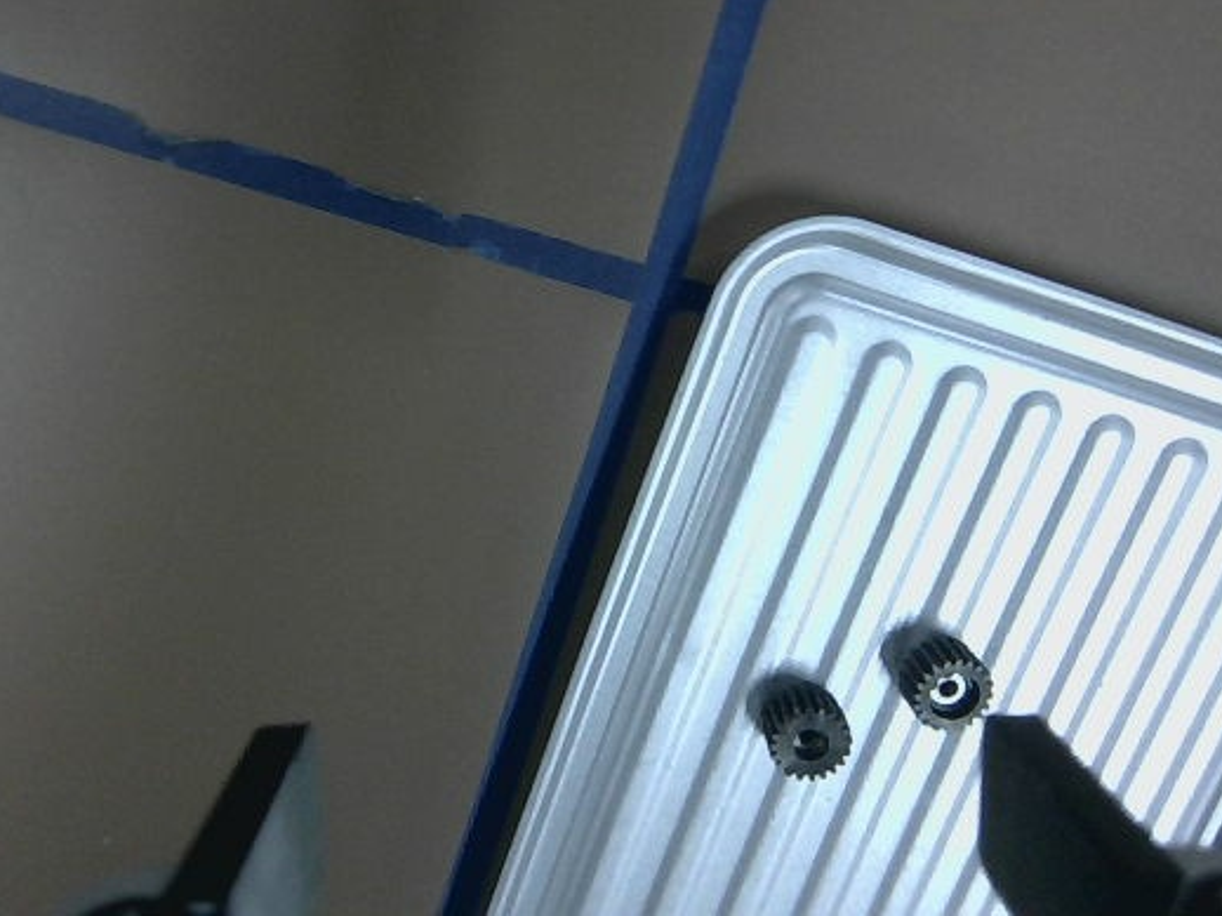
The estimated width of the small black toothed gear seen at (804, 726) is 22 millimetres.
